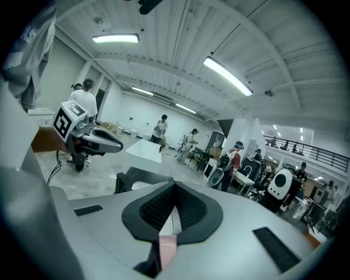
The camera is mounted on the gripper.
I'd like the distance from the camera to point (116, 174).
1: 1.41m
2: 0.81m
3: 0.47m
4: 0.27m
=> 1
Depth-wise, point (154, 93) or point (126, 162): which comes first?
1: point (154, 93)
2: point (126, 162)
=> 2
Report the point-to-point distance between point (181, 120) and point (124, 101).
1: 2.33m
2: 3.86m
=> 2
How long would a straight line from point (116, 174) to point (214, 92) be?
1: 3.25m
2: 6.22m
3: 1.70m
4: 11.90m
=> 1
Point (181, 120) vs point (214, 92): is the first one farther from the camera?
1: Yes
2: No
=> 1
